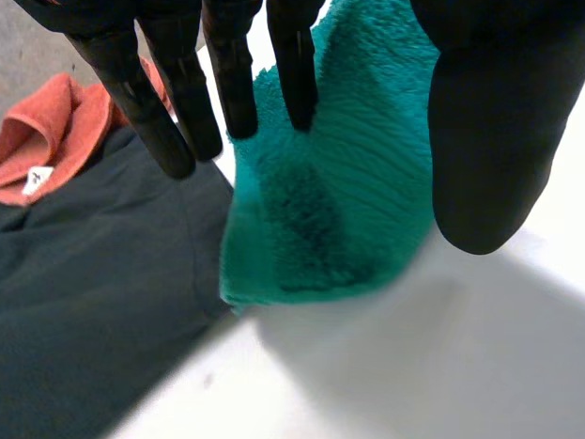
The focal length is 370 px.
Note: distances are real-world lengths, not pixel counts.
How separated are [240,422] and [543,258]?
0.480 ft

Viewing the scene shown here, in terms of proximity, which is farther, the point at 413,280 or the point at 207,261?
the point at 207,261

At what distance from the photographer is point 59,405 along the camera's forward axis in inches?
6.91

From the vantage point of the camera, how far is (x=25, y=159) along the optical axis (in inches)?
16.82

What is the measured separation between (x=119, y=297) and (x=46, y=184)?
0.22 m

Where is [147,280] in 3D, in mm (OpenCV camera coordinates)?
(-80, 34, 204)

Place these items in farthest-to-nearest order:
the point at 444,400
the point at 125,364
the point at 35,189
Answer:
the point at 35,189 → the point at 125,364 → the point at 444,400

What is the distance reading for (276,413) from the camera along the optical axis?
15.4 centimetres

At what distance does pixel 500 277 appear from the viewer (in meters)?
0.15

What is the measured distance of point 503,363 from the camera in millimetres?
137

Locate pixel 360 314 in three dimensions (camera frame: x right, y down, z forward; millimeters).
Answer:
(30, 43, 165)

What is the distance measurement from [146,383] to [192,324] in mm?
34

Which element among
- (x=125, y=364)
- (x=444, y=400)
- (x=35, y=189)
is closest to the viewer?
(x=444, y=400)

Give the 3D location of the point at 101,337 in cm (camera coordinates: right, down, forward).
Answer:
(-9.9, 6.1, 19.0)

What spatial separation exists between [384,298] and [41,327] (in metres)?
0.18

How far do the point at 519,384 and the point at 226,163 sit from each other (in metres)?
0.21

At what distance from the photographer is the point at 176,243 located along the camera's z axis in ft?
0.72

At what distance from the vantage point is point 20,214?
1.060 ft

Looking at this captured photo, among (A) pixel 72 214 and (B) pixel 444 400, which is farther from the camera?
(A) pixel 72 214

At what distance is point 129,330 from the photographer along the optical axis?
0.620 feet

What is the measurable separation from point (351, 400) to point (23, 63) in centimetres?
65.0

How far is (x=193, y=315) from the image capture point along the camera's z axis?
0.615 ft

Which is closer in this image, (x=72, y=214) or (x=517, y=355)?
(x=517, y=355)
